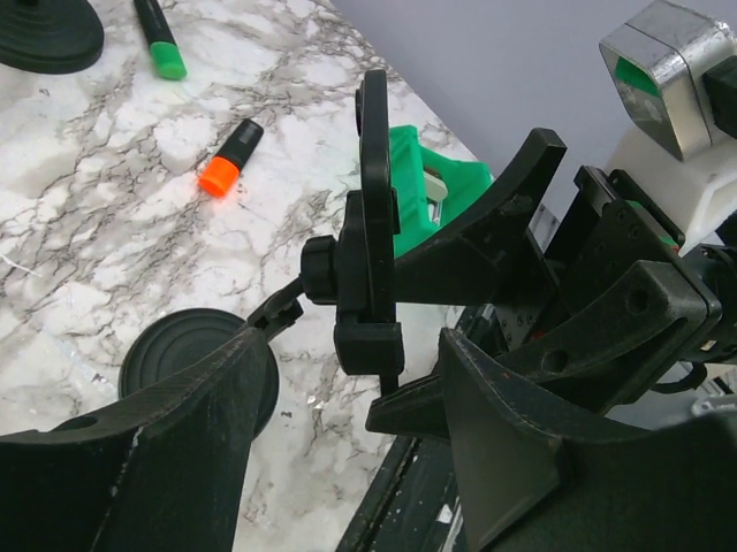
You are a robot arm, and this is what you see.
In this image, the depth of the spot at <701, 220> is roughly 6.0 in.
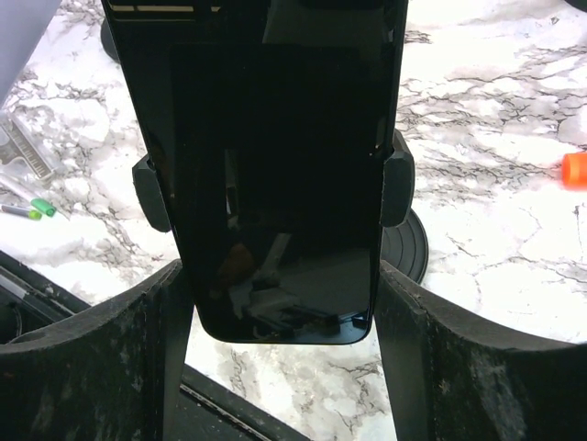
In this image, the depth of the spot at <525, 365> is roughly 1.9 in.
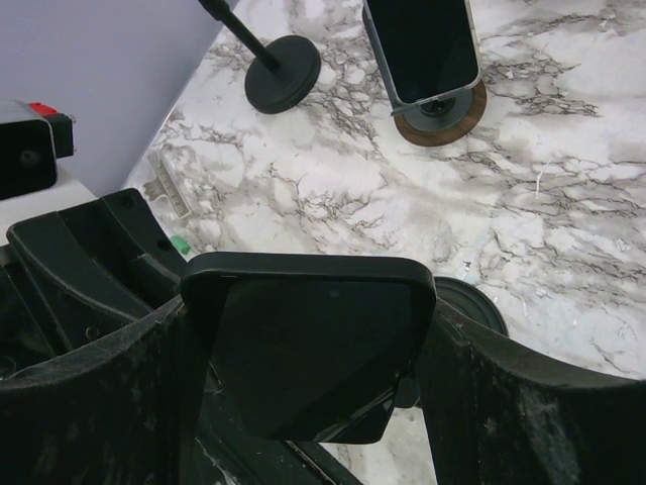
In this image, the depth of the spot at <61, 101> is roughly 21.8 in.
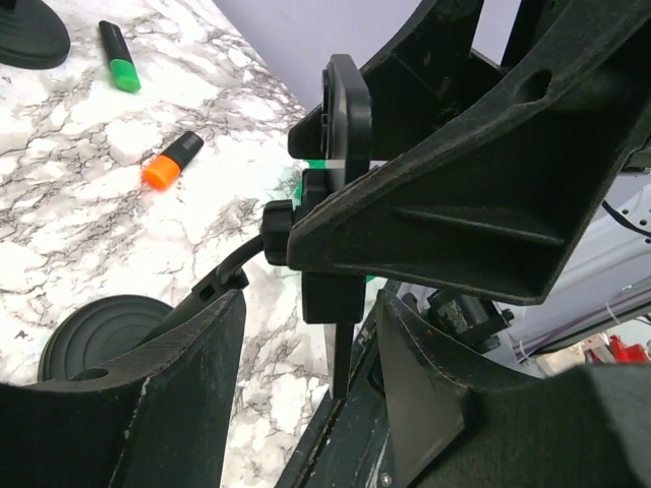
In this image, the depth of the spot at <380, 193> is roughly 4.4 in.
